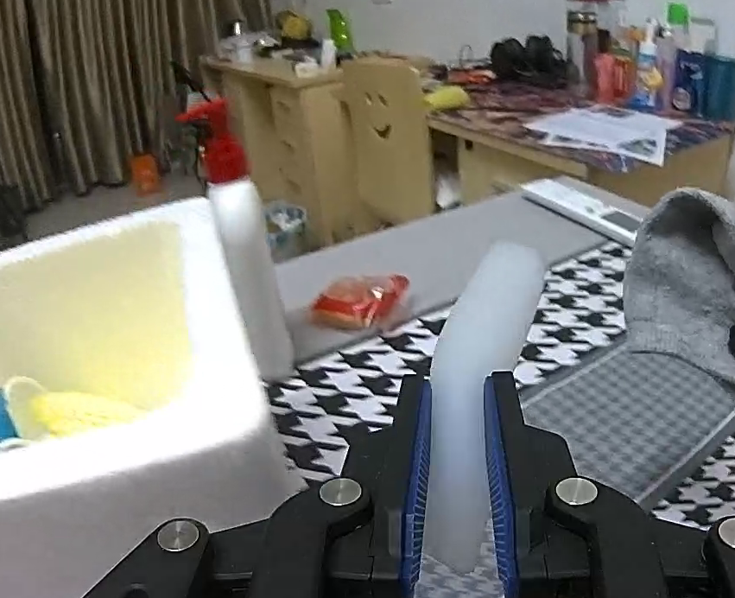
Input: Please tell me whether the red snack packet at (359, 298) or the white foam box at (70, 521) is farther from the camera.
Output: red snack packet
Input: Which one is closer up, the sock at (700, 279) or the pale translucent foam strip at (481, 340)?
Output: pale translucent foam strip
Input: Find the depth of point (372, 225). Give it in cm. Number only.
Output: 156.8
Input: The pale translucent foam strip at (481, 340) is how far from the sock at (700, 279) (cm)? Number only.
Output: 9.3
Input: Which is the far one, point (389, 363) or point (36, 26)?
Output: point (36, 26)
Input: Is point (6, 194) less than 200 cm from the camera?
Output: no
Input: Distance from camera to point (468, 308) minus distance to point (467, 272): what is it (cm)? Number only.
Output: -35.6
